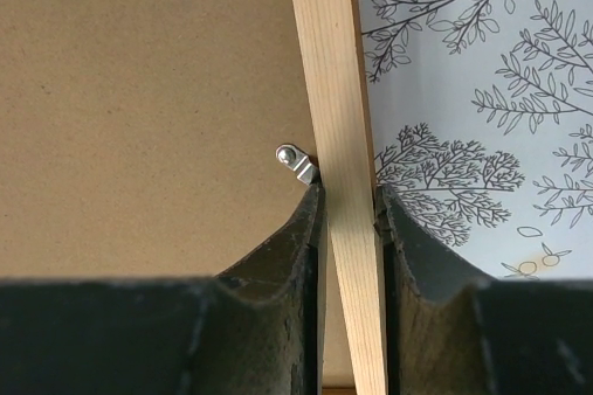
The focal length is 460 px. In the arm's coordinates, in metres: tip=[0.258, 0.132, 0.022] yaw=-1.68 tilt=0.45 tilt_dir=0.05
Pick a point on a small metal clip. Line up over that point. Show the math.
Small metal clip: pixel (291, 154)
Where the gripper would land: (351, 195)
Gap right in the picture ≈ -0.020 m
Gap up in the picture ≈ 0.011 m
Picture right, in the arm's axes = (cos(yaw), sin(yaw)) = (cos(-1.68), sin(-1.68)) = (-0.109, -0.994)
Picture up, in the arm's axes = (-sin(yaw), cos(yaw)) = (0.994, -0.109)
Move = gap right * picture right + gap up * picture up = -0.020 * (-0.109, -0.994) + 0.011 * (0.994, -0.109) = (0.013, 0.019) m
New position = tip + move = (0.258, 0.132) + (0.013, 0.019) = (0.271, 0.151) m
Distance to move = sqrt(0.013^2 + 0.019^2) = 0.023 m
Already lined up (within 0.02 m)? 0.023 >= 0.02, so no
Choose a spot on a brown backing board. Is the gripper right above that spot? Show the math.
Brown backing board: pixel (147, 87)
Where the gripper would land: (351, 195)
Gap right in the picture ≈ -0.066 m
Gap up in the picture ≈ 0.034 m
Picture right, in the arm's axes = (cos(yaw), sin(yaw)) = (cos(-1.68), sin(-1.68)) = (-0.109, -0.994)
Picture up, in the arm's axes = (-sin(yaw), cos(yaw)) = (0.994, -0.109)
Move = gap right * picture right + gap up * picture up = -0.066 * (-0.109, -0.994) + 0.034 * (0.994, -0.109) = (0.041, 0.062) m
New position = tip + move = (0.258, 0.132) + (0.041, 0.062) = (0.299, 0.194) m
Distance to move = sqrt(0.041^2 + 0.062^2) = 0.074 m
Lined up (within 0.02 m)? 0.074 >= 0.02, so no
